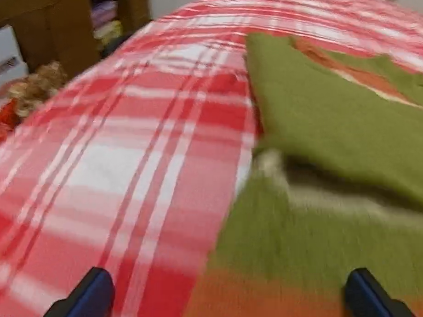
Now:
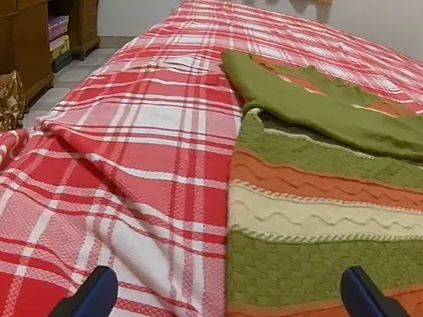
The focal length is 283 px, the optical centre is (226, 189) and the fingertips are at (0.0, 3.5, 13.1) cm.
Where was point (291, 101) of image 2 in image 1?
[347, 131]
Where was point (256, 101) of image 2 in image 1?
[280, 137]
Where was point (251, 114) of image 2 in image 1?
[263, 172]
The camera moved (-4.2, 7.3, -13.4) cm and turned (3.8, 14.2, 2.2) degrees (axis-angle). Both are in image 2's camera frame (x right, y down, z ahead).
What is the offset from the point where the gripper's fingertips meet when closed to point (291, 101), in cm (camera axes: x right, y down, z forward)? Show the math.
Match in image 1: (347, 131)
Lens distortion: large, but it has little effect on this depth
With the camera's turn undone = (347, 131) rotated by (-3.8, -14.2, -2.2) degrees = (268, 151)
Parallax in y = 151 - 101 = 50 px
Pixels from centre = 151 - 189 = -38 px
Depth = (focal length · move down - pixels from centre · move ahead) / parallax = (283 · 7.3 - (-38) · (-13.4)) / 50 = (2065.9 - 509.2) / 50 = 1556.7 / 50 = 31.1 cm
Right of the camera ≈ 7.6 cm
Down from the camera ≈ -10.3 cm
From the fingertips = (right, down, depth) - fingertips = (7.6, -10.3, 31.1) - (0.0, 3.5, 13.1) = (7.6, -13.8, 18.0) cm
If I closed now, would that point be between the fingertips? no
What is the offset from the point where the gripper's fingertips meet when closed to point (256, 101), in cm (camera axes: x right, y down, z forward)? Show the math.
Match in image 1: (280, 137)
Lens distortion: small
With the camera's turn undone = (280, 137) rotated by (-3.8, -14.2, -2.2) degrees = (207, 156)
Parallax in y = 156 - 101 = 55 px
Pixels from centre = 156 - 189 = -33 px
Depth = (focal length · move down - pixels from centre · move ahead) / parallax = (283 · 7.3 - (-33) · (-13.4)) / 55 = (2065.9 - 442.2) / 55 = 1623.7 / 55 = 29.5 cm
Right of the camera ≈ 3.3 cm
Down from the camera ≈ -9.6 cm
From the fingertips = (right, down, depth) - fingertips = (3.3, -9.6, 29.5) - (0.0, 3.5, 13.1) = (3.3, -13.1, 16.4) cm
If I closed now, would that point be between the fingertips? no
